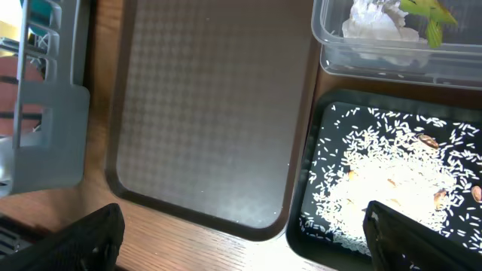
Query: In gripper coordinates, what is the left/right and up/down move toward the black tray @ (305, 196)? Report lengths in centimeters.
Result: You'd move 8.0 cm right and 12.1 cm down.
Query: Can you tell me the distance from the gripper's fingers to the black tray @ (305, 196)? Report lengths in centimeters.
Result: Around 22.2 cm to the black tray @ (305, 196).
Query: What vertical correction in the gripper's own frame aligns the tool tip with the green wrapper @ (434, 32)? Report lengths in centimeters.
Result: The gripper should go 6.6 cm up.
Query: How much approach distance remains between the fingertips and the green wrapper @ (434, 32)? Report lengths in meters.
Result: 0.107 m along the approach axis.
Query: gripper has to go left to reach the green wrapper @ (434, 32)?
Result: No.
